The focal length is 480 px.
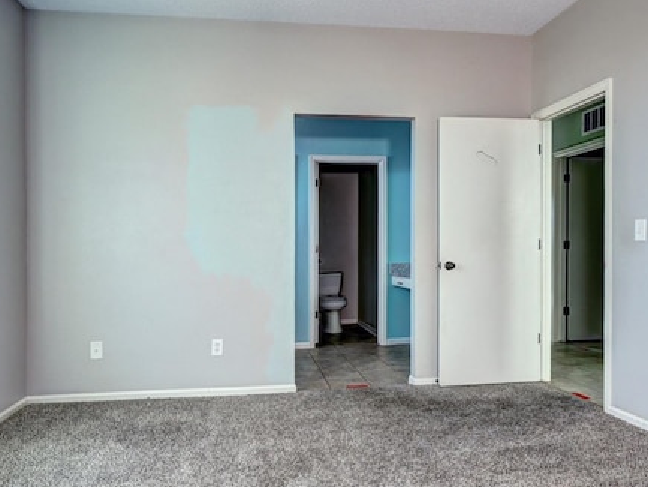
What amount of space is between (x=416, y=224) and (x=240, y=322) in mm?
1481

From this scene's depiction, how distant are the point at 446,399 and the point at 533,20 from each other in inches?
108

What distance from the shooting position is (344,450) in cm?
235

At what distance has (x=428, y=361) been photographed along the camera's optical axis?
11.7ft

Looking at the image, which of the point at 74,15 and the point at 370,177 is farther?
the point at 370,177

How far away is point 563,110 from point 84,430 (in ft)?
12.1

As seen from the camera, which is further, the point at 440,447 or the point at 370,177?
the point at 370,177

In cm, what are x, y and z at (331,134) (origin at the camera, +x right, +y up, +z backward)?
(8, 112, -495)

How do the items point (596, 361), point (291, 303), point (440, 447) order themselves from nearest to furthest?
point (440, 447), point (291, 303), point (596, 361)

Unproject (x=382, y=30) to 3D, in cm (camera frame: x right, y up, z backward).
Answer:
(43, 156, -354)

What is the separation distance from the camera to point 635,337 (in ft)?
8.92

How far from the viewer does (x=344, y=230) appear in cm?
679

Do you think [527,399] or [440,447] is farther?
[527,399]

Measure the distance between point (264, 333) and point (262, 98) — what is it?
1.67 meters

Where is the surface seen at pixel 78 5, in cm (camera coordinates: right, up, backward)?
(-160, 155, -314)

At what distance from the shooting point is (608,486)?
1.98 meters

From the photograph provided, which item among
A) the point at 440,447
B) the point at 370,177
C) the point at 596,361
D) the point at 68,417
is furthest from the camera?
the point at 370,177

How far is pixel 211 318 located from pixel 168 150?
1.20 metres

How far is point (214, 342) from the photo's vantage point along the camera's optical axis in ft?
10.9

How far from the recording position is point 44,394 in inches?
124

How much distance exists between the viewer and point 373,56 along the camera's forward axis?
3537mm

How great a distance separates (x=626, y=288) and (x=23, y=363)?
3.80m

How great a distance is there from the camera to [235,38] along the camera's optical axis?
3.38 metres
